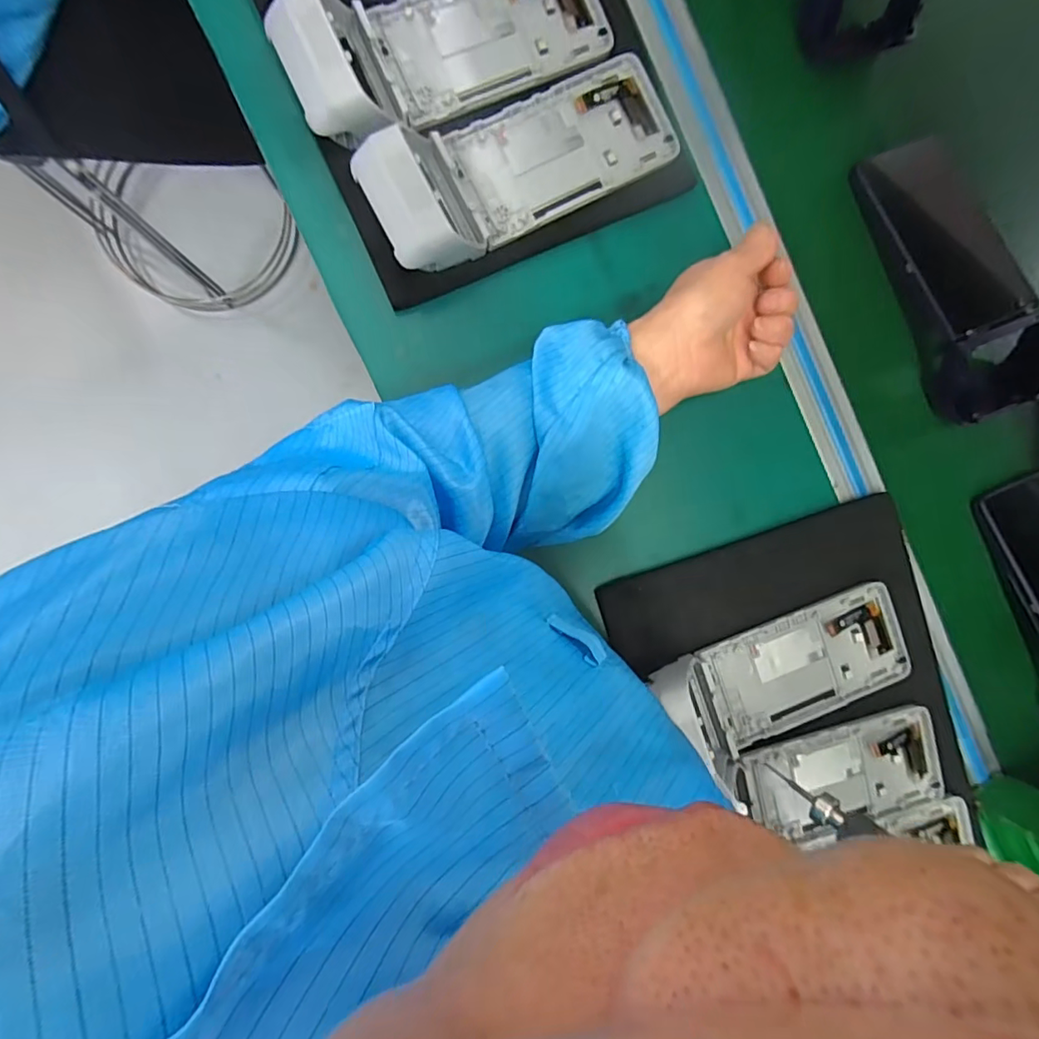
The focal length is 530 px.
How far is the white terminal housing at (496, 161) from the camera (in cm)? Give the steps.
Edge pixels: (375, 216), (653, 85)
Physical span ~ 21.7 cm
Span in pixels = sqrt((653 - 375)**2 + (216 - 85)**2) = 307 px
Depth = focal length * physical span / span in pixels = 530 * 21.7 / 307 = 37.5 cm
